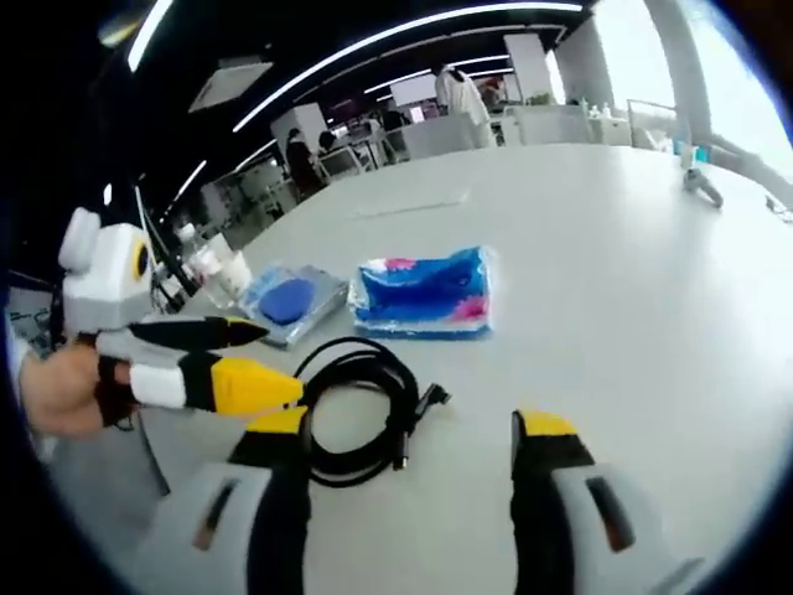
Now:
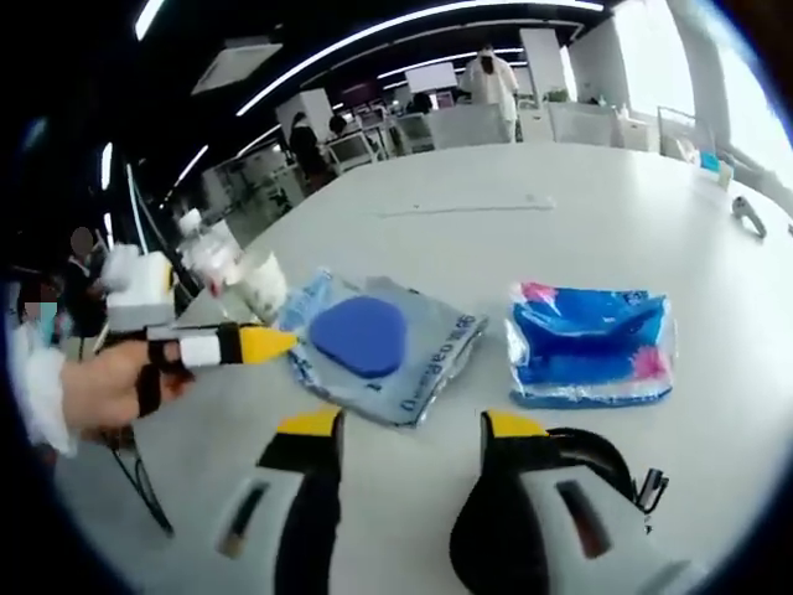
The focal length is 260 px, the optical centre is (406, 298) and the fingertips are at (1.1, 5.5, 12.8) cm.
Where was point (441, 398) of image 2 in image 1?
[316, 333]
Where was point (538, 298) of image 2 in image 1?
[396, 267]
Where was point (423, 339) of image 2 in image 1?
[318, 300]
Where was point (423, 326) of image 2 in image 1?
[322, 293]
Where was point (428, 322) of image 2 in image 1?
[325, 290]
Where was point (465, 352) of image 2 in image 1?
[330, 302]
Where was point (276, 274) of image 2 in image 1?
[243, 266]
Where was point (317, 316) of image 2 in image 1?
[266, 294]
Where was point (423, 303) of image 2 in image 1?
[326, 278]
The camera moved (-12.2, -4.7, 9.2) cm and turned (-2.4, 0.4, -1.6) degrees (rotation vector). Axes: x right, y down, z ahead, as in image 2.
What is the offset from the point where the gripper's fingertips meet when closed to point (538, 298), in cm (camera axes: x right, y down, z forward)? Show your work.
In image 1: (396, 267)
Lens distortion: too large to triangulate
Depth by eye ~ 19.9 cm
Right of the camera ~ 11.1 cm
Down from the camera ~ -0.1 cm
From the fingertips = (right, down, depth) - fingertips = (11.1, -0.1, 19.9) - (1.1, 5.5, 12.8) = (10.0, -5.6, 7.1) cm
Between the fingers? no
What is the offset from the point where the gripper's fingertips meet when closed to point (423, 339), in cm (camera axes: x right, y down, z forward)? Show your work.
In image 1: (318, 300)
Lens distortion: small
Without the rotation = (318, 300) rotated by (2.4, -0.4, 1.6) degrees = (316, 287)
Shift in x = 316 - 423 = -107 px
Pixels from centre = 316 - 406 = -90 px
Depth = (focal length * move right - pixels from centre * move ahead) / shift = (260 * (-12.2) - (-90) * 9.2) / (-107) = (-3172 - (-828)) / (-107) = -2344 / (-107) = 21.9 cm
Right of the camera = (x - centre x) * depth / focal length = (423 - 406) * 21.9 / 260 = 1.4 cm
Down from the camera = (y - centre y) * depth / focal length = (339 - 298) * 21.9 / 260 = 3.5 cm
From the fingertips = (right, down, depth) - fingertips = (1.4, 3.5, 21.9) - (1.1, 5.5, 12.8) = (0.3, -2.0, 9.1) cm
Between the fingers? no
